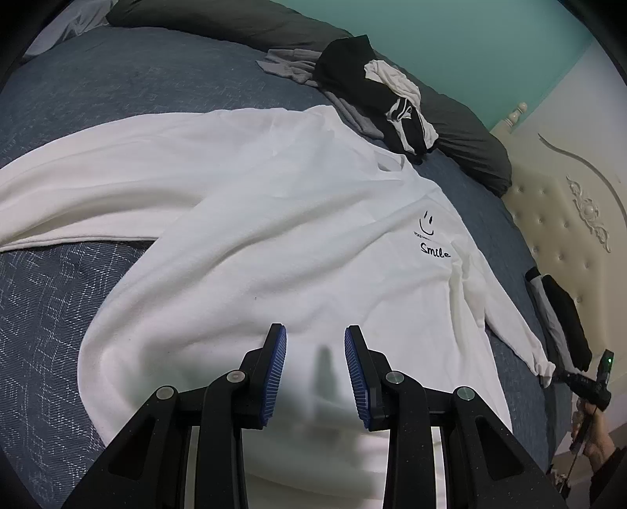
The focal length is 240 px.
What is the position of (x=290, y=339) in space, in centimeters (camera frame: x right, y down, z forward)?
(-1.5, 4.5, 14.2)

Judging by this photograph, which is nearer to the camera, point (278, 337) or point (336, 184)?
point (278, 337)

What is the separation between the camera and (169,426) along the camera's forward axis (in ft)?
0.164

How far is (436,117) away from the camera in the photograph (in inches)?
26.89

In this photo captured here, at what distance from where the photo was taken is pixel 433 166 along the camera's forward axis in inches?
23.56

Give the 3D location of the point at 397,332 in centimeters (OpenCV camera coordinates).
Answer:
(7.0, 5.6, 18.8)

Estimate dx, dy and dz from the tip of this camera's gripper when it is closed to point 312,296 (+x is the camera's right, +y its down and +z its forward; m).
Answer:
(-0.001, -0.014, 0.033)

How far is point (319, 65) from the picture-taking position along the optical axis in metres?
0.451

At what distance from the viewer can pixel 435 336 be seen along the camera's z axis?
0.211 m

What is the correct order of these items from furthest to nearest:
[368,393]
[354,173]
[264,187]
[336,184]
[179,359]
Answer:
[354,173] > [336,184] > [264,187] > [179,359] > [368,393]

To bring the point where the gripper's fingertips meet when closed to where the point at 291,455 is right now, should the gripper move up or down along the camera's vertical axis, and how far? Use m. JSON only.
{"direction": "down", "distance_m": 0.070}

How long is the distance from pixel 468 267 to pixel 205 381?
1.190 feet

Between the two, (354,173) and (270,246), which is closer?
(270,246)

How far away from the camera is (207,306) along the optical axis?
4.68 inches

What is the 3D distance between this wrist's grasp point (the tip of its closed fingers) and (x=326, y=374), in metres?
0.035

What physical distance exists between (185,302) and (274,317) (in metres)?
0.054

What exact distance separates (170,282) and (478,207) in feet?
2.725

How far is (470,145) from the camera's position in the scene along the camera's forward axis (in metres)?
0.733

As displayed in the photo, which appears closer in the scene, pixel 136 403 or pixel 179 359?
pixel 136 403

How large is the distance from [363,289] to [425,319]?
0.262 ft

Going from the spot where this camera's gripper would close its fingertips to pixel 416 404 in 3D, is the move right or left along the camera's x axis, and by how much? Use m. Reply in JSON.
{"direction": "right", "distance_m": 0.033}

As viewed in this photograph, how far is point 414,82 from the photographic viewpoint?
0.675 meters

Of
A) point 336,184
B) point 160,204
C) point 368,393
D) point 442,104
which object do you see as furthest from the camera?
point 442,104

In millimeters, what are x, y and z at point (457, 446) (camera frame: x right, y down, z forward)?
(42, 53, 46)

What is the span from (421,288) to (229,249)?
0.193 m

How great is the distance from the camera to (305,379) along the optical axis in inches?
5.19

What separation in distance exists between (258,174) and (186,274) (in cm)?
10.6
